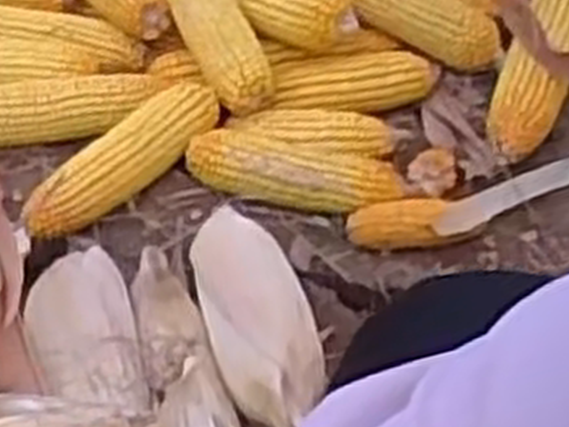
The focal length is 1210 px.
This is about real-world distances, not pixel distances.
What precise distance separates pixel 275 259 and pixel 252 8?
32.0 centimetres

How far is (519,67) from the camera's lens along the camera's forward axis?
1.116 m

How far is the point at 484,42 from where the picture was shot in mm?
1186

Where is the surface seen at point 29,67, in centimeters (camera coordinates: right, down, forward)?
(-24.4, -14.2, 115.1)

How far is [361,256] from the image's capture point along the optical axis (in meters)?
1.043

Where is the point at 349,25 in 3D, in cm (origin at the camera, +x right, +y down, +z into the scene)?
(5.7, -17.0, 113.3)

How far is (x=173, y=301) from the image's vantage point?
942 millimetres

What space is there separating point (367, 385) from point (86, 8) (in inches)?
34.02

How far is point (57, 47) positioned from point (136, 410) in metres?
0.493

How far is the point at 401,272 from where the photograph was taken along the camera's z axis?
40.56 inches

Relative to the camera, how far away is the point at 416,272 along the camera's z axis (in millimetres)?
1035

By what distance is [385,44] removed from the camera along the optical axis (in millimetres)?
1168

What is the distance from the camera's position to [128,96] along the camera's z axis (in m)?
1.134

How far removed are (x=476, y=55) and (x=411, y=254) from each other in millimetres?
240

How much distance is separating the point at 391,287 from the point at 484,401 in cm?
62.0

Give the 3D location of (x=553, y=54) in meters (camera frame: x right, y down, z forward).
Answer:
(0.227, -0.136, 1.109)

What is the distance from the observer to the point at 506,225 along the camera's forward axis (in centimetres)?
106.1
